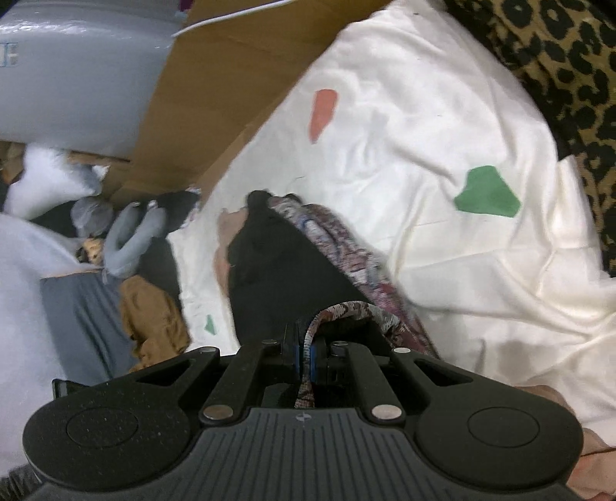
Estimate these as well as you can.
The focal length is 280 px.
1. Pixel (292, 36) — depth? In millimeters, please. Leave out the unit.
332
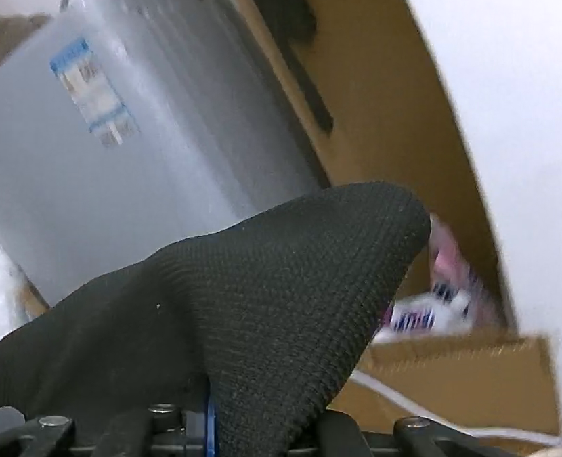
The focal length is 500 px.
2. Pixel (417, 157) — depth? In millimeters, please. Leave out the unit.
760
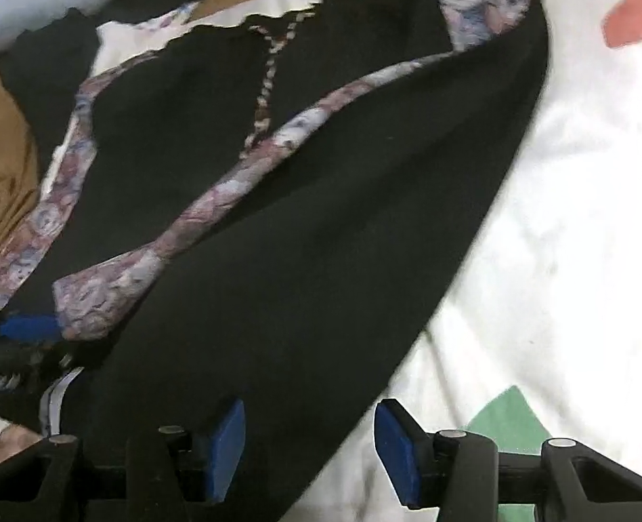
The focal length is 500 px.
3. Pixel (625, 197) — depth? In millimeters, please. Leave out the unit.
219
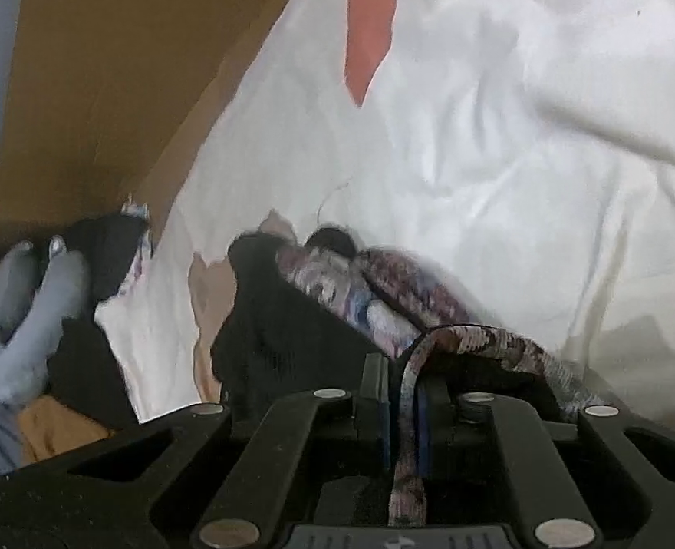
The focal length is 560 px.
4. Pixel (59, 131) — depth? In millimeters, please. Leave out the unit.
641
